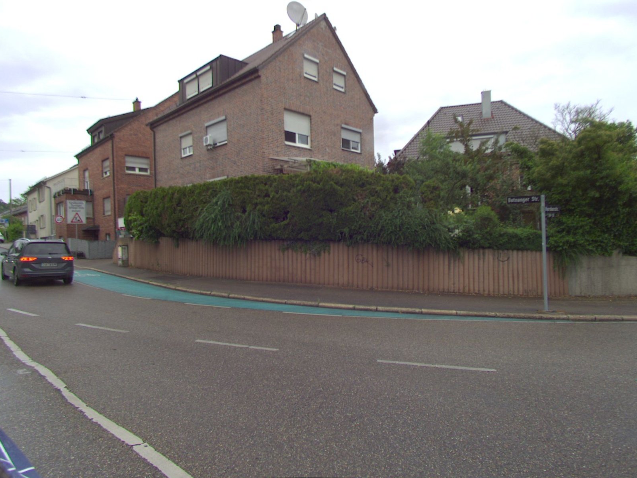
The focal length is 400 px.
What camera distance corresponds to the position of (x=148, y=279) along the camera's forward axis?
53.3 ft

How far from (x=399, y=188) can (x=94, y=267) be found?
1746 centimetres

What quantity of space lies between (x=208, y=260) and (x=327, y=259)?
5277mm

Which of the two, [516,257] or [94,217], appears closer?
[516,257]

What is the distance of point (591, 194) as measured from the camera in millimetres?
13460

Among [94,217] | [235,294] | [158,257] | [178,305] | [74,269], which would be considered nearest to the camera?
[178,305]

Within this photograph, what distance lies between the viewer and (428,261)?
13949mm

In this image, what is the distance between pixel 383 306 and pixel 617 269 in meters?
10.0

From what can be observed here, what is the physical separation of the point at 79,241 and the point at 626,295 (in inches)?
1368

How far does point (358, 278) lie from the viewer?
46.6 feet

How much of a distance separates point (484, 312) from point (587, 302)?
5.37 metres

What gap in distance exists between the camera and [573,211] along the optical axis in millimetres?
13845

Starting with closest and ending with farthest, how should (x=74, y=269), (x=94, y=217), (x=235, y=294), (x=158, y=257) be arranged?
1. (x=235, y=294)
2. (x=74, y=269)
3. (x=158, y=257)
4. (x=94, y=217)

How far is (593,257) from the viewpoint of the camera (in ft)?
47.1

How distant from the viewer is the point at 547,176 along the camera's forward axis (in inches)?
516

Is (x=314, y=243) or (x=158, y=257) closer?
(x=314, y=243)

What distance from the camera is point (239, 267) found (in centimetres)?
1562

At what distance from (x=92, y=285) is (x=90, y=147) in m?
21.3

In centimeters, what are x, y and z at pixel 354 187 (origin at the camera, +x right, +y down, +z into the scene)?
(122, -175, 1378)

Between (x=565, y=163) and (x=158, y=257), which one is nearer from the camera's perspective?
(x=565, y=163)

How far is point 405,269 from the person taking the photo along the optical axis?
1400 centimetres

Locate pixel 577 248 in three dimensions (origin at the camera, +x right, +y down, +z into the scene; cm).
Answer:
(891, 33, 1393)

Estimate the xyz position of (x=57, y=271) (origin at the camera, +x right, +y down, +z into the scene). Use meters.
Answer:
(-8.84, 1.07, 13.26)
